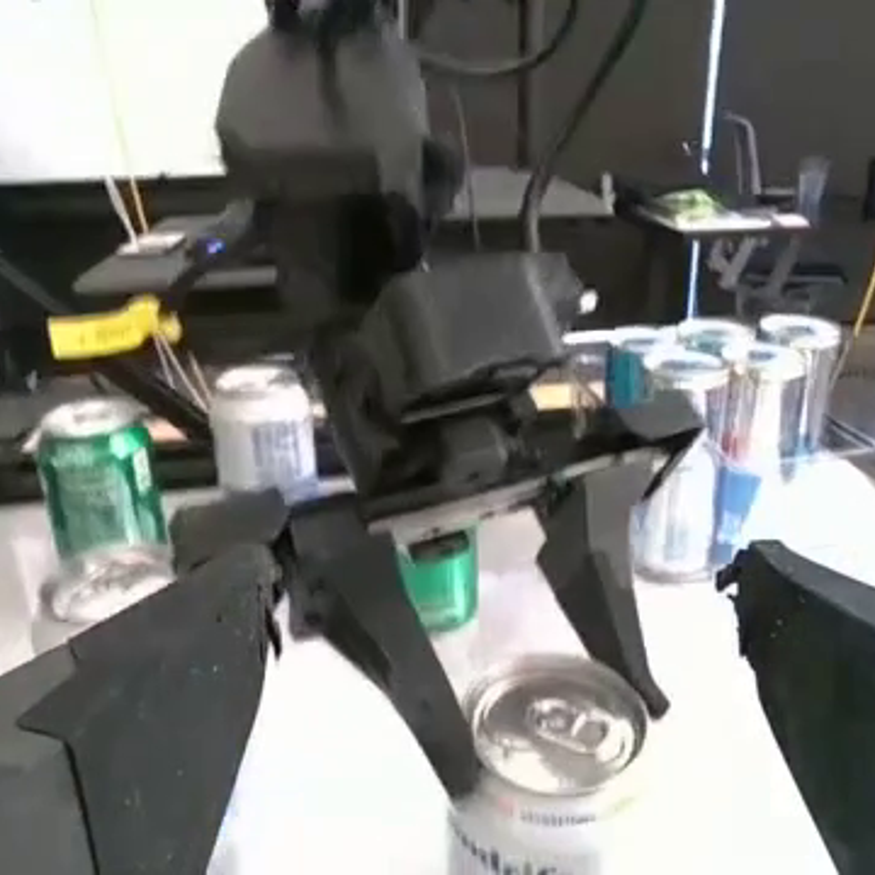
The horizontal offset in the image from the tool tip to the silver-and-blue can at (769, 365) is 8 inches right.
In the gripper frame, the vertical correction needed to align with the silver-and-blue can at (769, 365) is 3 inches down.
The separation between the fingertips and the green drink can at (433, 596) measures 13 inches.
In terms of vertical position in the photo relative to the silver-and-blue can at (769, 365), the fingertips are further down.
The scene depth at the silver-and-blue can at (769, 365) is 19 inches.
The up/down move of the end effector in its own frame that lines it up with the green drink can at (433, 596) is 7 inches down.
